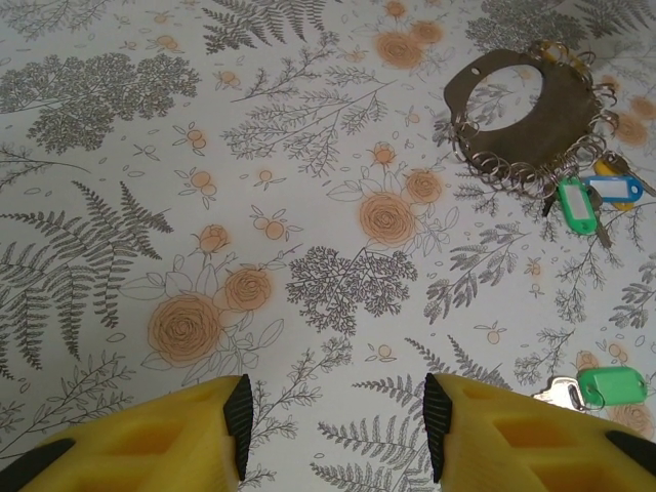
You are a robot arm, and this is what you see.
(1) is the metal key @ 616,161 left of your jaws?
Solution: No
(2) Which side should the gripper move toward to increase its distance from the green key @ 607,386?
Solution: Left
(3) Please state whether the metal key @ 616,161 is down or up from the green key @ 607,386 in the image frame.
Solution: Up
